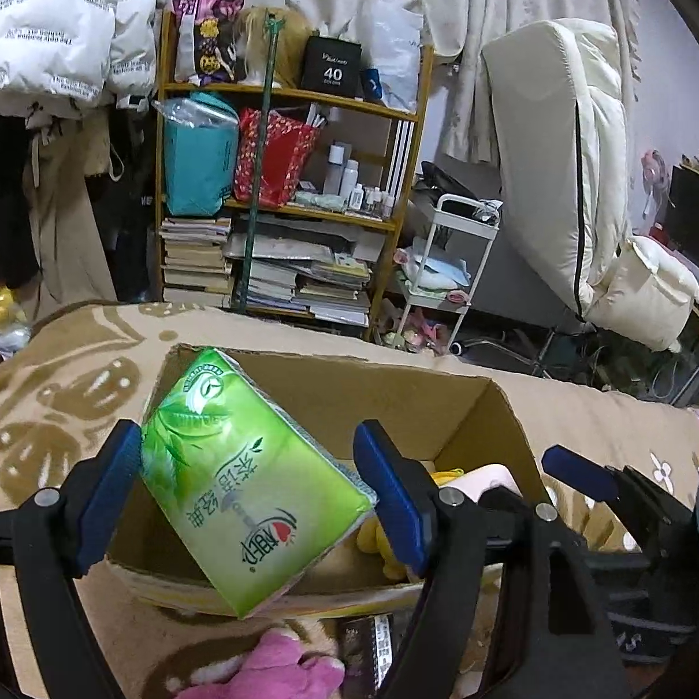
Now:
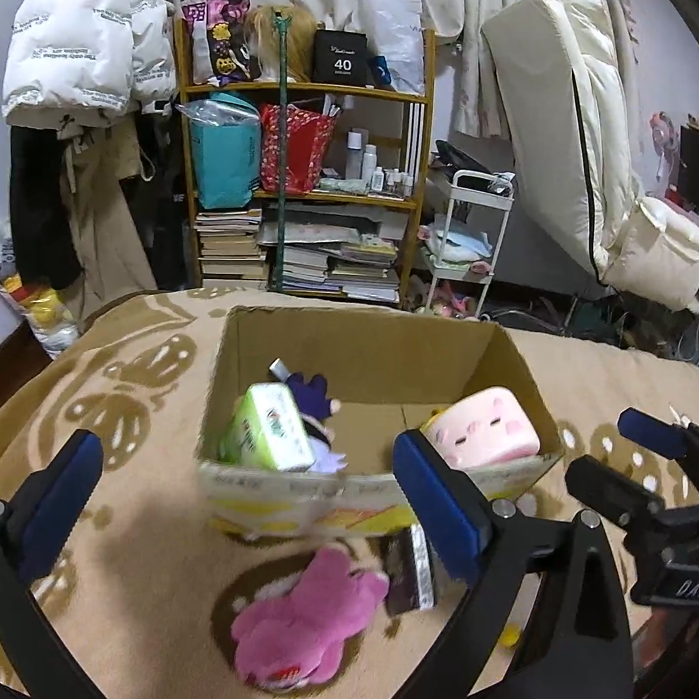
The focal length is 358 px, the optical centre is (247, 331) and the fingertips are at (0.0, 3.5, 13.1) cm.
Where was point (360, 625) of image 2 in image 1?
out of view
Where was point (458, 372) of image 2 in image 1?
[438, 429]
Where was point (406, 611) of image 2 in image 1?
out of view
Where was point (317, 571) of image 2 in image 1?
[261, 659]
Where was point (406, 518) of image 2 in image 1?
[369, 609]
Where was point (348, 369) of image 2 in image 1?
[307, 414]
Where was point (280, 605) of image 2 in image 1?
[216, 694]
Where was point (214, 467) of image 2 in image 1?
[129, 571]
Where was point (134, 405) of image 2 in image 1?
[64, 439]
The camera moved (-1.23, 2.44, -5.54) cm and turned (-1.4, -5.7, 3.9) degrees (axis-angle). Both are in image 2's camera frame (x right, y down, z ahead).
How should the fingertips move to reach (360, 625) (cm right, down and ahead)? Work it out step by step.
Same point in image 1: out of view, so can't triangulate
Estimated depth ~ 16.2 cm
Right of the camera ~ 7.3 cm
Down from the camera ~ 18.9 cm
Offset = (right, down, depth) - fingertips = (7.3, 18.9, 16.2) - (0.0, 3.5, 13.1) = (7.3, 15.4, 3.1) cm
Between the fingers? no
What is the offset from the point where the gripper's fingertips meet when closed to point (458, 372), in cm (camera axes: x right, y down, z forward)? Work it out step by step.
Same point in image 1: (438, 429)
Lens distortion: too large to triangulate
Estimated depth ~ 30.4 cm
Right of the camera ~ 20.6 cm
Down from the camera ~ 4.0 cm
Offset = (right, down, depth) - fingertips = (20.6, 4.0, 30.4) - (0.0, 3.5, 13.1) = (20.6, 0.5, 17.3) cm
Between the fingers? no
